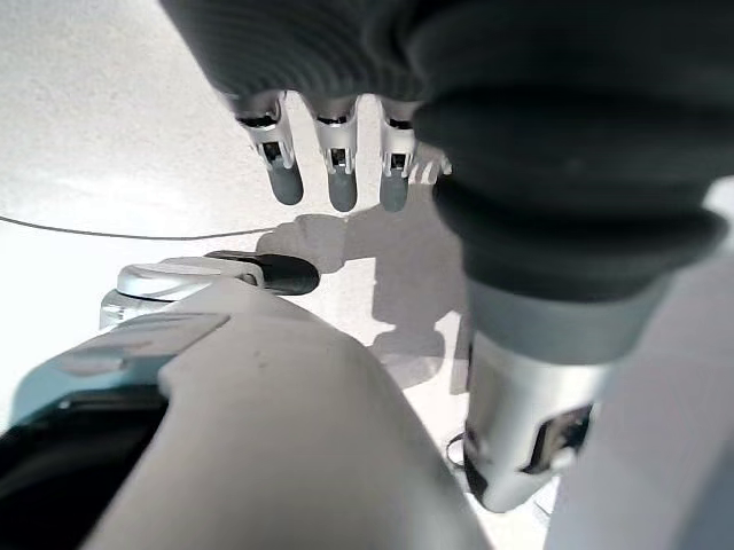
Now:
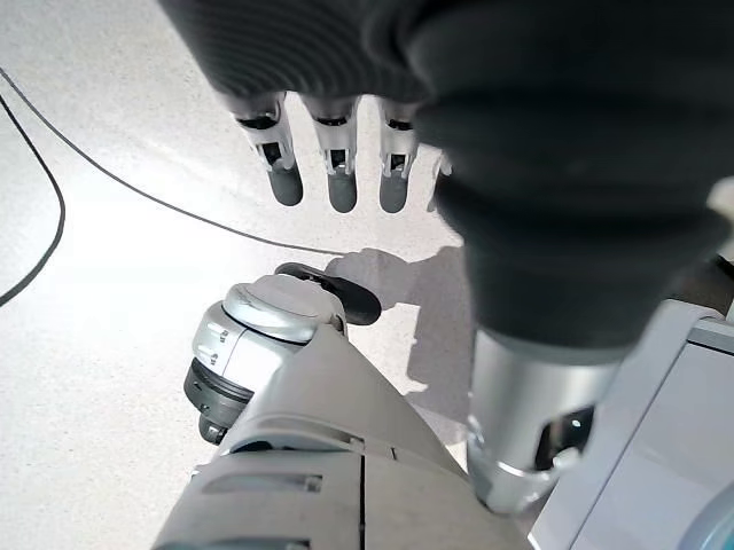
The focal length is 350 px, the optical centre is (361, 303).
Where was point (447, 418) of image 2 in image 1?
[418, 356]
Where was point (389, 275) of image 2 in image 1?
[317, 238]
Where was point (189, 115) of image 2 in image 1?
[55, 132]
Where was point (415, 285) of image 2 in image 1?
[346, 240]
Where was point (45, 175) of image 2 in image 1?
out of view
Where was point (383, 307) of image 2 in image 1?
[322, 270]
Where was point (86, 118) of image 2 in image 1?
out of view
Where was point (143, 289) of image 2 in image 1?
[72, 322]
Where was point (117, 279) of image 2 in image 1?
[41, 320]
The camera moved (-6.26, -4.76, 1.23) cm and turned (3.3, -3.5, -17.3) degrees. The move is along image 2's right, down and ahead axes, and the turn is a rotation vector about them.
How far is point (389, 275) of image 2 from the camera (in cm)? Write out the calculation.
Match in image 1: (317, 238)
Lens distortion: small
Corrected for the turn = (317, 238) rotated by (-3.3, 3.5, 17.3) degrees = (357, 252)
Disparity in x = 357 - 389 = -32 px
Pixels from centre = 357 - 361 = -4 px
Depth = (focal length * move right - pixels from centre * move ahead) / disparity = (350 * (-6.26) - (-4) * 1.23) / (-32) = (-2191 - (-4.92)) / (-32) = -2186.08 / (-32) = 68.3 cm
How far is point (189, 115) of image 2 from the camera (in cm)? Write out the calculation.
Match in image 1: (55, 132)
Lens distortion: small
Corrected for the turn = (55, 132) rotated by (-3.3, 3.5, 17.3) degrees = (155, 90)
Disparity in x = 155 - 189 = -34 px
Pixels from centre = 155 - 361 = -206 px
Depth = (focal length * move right - pixels from centre * move ahead) / disparity = (350 * (-6.26) - (-206) * 1.23) / (-34) = (-2191 - (-253.38)) / (-34) = -1937.62 / (-34) = 57.0 cm
